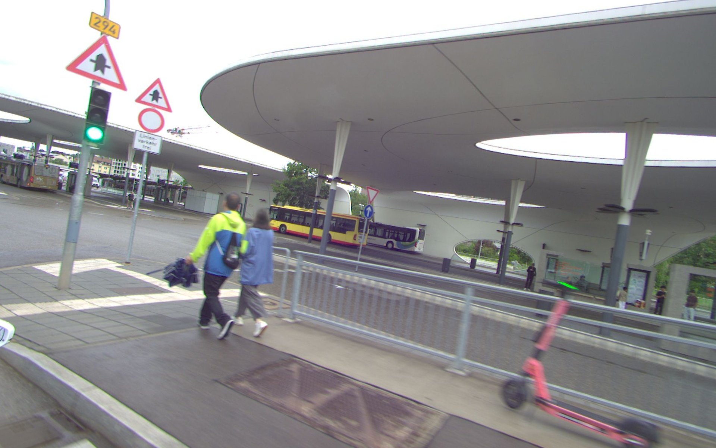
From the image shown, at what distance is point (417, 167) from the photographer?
990 inches

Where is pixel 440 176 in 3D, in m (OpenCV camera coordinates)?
(5.89, -4.06, 26.80)

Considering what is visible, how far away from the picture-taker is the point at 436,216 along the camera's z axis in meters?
47.4

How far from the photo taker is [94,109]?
564 cm

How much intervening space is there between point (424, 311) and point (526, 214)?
34.6 m

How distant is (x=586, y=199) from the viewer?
1001 inches

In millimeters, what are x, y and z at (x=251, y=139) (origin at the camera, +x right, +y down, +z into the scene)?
(-7826, -6572, 26527)

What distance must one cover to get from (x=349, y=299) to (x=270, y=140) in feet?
57.8

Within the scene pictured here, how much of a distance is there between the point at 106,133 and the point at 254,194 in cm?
6070

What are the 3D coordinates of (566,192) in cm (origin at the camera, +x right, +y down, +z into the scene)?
(1367, -267, 2435)

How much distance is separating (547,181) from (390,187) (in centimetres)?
1814

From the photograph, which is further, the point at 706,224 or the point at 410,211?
the point at 410,211

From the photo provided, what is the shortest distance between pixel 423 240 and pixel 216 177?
43023mm

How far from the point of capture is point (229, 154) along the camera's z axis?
43.3m

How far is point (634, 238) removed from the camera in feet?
120

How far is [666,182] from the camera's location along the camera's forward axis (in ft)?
61.6

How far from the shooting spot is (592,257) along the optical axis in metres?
38.5

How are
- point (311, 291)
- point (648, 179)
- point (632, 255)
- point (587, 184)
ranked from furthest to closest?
point (632, 255)
point (587, 184)
point (648, 179)
point (311, 291)

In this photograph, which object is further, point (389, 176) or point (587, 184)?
point (389, 176)

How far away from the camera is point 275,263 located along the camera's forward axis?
15.7 ft

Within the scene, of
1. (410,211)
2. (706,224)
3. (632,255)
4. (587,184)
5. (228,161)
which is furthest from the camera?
(410,211)

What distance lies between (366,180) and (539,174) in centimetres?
1728
